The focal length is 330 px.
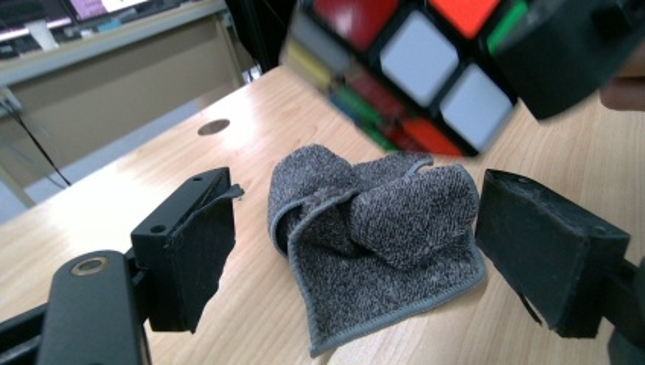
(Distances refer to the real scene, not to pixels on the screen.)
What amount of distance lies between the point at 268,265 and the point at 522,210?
0.619ft

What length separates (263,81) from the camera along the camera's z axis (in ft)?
2.00

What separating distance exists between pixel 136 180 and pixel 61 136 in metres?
1.19

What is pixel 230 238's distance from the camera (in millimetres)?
98

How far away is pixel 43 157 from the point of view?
123.6 cm

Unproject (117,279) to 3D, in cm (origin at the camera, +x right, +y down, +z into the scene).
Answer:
(-3.8, 1.8, 6.1)

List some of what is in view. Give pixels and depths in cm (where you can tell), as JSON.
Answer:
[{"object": "cloth", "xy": [373, 244], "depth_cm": 18.7}, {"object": "cube", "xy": [411, 61]}]

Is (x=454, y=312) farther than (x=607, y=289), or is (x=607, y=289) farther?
(x=454, y=312)

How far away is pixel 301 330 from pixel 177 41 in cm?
168.4

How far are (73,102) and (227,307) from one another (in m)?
1.44

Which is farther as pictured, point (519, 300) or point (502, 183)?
point (519, 300)

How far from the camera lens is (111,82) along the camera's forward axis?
53.87 inches

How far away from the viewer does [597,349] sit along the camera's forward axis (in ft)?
0.50

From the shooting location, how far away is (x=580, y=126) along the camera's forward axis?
0.972 ft

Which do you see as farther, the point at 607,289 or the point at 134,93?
the point at 134,93

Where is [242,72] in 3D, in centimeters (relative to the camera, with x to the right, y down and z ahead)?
(-43.6, -61.3, 184.2)

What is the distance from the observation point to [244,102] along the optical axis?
540 millimetres

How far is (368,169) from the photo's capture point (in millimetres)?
275
